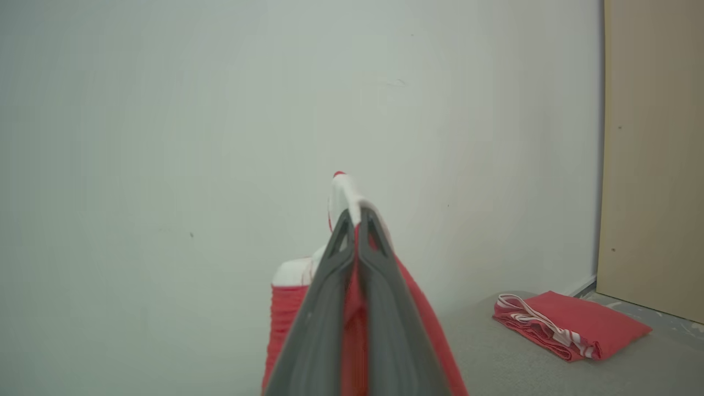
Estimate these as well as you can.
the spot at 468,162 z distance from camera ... 0.73 m.
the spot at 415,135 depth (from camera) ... 0.65 m.
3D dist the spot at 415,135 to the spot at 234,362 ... 0.63 m.
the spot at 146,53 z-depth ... 0.41 m.
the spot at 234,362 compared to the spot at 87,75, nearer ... The spot at 87,75.
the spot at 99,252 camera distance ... 0.40 m.
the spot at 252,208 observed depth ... 0.50 m.
